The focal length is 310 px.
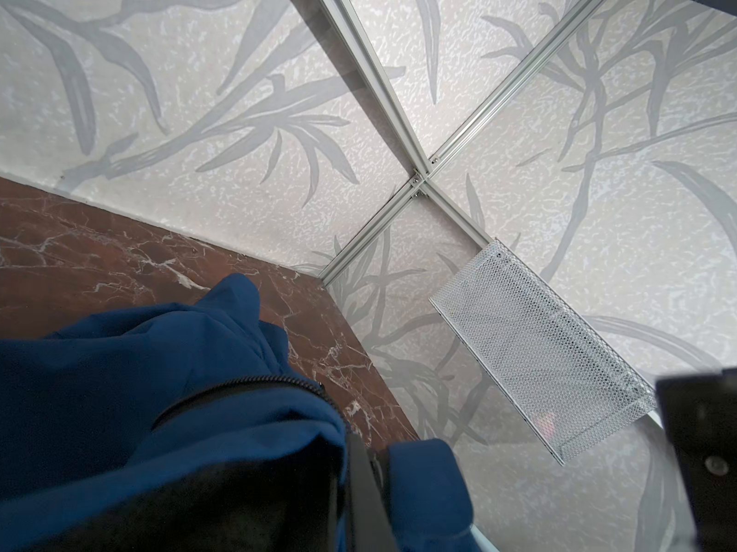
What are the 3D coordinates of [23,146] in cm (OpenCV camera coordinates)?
(-39.1, -13.7, 31.5)

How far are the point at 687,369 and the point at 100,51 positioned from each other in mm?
959

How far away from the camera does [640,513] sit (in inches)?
22.81

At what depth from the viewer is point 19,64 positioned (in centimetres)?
27.6

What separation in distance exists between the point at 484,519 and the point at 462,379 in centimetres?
26.0

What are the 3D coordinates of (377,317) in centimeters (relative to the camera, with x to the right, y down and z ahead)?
(2.1, 10.3, 83.5)

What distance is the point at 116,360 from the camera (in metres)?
0.179

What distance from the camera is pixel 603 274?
659 mm

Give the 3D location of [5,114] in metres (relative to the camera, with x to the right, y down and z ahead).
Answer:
(-0.383, -0.159, 0.292)

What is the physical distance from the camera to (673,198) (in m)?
0.634

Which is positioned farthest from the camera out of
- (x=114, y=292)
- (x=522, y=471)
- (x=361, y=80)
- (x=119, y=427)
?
(x=522, y=471)

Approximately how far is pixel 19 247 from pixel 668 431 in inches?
18.43

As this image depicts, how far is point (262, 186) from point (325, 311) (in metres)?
0.296

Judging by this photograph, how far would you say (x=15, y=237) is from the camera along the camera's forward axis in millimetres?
264

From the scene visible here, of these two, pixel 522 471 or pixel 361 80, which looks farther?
pixel 522 471

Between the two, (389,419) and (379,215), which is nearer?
(389,419)

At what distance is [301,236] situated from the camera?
2.388 feet

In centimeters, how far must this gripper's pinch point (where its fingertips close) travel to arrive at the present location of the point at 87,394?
17.4

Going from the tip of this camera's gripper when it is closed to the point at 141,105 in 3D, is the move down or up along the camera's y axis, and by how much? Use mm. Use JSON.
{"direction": "up", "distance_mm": 250}

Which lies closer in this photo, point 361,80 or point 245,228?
point 361,80

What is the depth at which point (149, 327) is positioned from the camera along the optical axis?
20.1 centimetres

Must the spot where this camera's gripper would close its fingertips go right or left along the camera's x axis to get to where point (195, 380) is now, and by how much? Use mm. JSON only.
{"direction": "left", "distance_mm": 123}

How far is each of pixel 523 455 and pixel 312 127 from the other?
72.5 cm

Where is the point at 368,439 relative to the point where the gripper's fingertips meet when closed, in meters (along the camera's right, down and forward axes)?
(0.007, 0.202, 0.420)

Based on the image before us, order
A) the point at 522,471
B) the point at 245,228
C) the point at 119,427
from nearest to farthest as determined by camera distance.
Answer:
the point at 119,427
the point at 245,228
the point at 522,471

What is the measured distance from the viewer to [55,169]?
347 millimetres

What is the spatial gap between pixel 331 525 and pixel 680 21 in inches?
39.93
